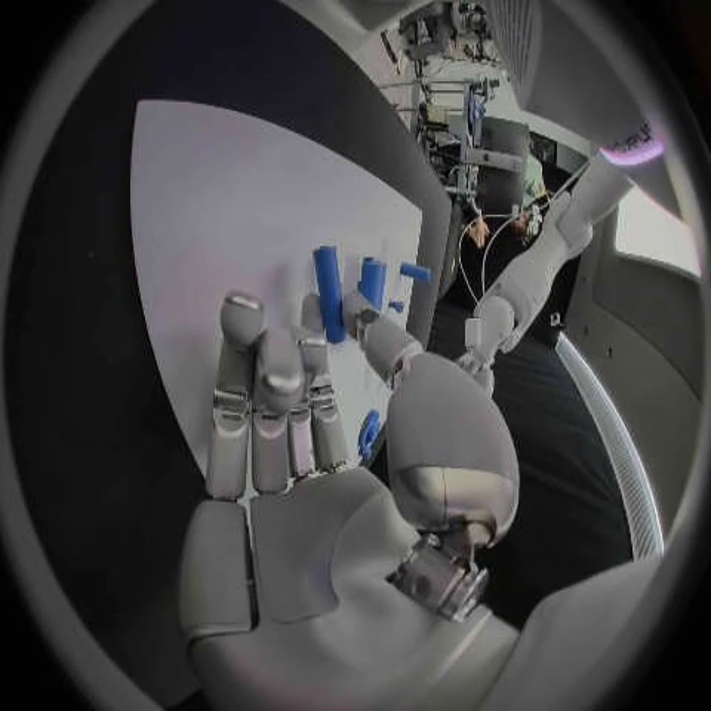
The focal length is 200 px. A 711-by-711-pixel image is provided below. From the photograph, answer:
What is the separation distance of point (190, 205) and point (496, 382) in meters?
1.879

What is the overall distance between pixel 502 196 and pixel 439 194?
0.923m

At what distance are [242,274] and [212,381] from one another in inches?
2.00

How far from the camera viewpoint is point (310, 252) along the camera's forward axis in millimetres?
132

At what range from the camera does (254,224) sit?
0.303 ft

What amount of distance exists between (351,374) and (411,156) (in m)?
0.264

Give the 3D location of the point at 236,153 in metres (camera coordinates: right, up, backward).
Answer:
(-0.057, 0.081, -0.070)

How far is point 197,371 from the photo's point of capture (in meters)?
0.087

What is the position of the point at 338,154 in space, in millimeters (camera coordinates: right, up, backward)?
(-9, 125, -125)

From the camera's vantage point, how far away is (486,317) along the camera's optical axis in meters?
0.354

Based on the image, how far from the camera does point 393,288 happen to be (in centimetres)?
26.8

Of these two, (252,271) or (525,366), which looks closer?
(252,271)

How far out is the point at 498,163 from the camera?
2.449 ft

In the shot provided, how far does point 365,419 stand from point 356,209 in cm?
25.5

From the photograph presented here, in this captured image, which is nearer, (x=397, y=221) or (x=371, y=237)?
(x=371, y=237)

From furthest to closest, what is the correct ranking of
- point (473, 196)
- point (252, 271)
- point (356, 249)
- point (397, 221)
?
1. point (473, 196)
2. point (397, 221)
3. point (356, 249)
4. point (252, 271)

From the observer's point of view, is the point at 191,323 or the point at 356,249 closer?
the point at 191,323

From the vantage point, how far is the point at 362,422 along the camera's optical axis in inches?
12.52

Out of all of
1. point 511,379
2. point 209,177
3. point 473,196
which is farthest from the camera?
point 511,379

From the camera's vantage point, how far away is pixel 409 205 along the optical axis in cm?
25.6

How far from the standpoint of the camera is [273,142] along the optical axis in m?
0.083

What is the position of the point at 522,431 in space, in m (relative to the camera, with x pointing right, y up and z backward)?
(1.156, -0.415, -1.012)

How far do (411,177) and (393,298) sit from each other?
0.153m
